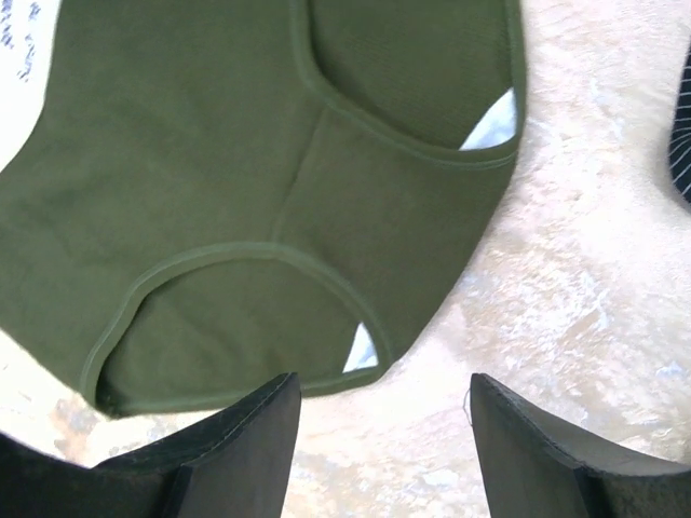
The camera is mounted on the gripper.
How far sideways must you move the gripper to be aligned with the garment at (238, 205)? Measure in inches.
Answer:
2.6 left
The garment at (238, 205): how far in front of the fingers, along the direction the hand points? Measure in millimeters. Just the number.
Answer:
93
